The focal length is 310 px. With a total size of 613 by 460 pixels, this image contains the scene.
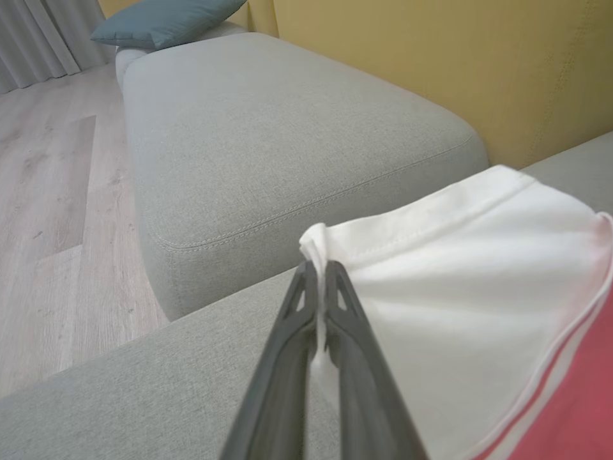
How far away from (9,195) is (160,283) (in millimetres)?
1303

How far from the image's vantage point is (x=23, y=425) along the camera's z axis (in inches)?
8.41

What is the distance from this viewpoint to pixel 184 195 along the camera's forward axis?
42.4 centimetres

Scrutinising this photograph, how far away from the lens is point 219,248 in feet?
1.252

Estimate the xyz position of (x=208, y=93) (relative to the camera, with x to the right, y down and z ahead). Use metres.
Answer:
(-0.203, -0.284, 0.666)

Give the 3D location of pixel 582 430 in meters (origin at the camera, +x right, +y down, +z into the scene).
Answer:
(0.146, 0.106, 0.148)

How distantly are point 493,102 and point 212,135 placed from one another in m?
0.470

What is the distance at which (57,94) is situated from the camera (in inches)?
89.09

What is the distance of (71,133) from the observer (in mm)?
1640

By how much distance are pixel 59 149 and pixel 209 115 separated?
1370mm

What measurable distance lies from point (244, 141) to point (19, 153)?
1708mm

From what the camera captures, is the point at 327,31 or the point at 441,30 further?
the point at 327,31

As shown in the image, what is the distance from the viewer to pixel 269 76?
2.306 ft

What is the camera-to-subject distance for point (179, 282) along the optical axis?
389 millimetres

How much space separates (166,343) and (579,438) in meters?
0.277

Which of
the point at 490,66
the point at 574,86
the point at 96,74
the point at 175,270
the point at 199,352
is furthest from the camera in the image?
the point at 96,74

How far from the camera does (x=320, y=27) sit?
3.099 ft

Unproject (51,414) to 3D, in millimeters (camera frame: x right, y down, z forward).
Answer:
(-183, 132, 216)

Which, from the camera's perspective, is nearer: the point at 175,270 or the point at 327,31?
the point at 175,270

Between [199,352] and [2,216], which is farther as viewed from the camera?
[2,216]

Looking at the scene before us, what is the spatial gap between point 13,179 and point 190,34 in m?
0.970

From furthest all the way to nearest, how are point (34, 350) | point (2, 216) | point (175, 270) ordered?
point (2, 216) → point (34, 350) → point (175, 270)

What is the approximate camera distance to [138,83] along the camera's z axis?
873 mm
